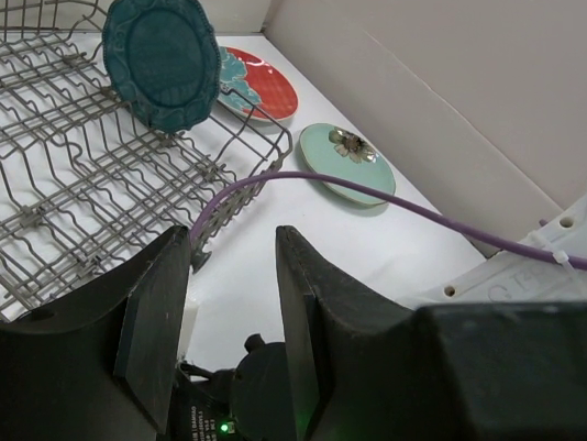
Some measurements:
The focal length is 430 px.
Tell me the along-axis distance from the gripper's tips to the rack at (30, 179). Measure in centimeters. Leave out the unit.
23.6
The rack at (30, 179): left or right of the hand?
left
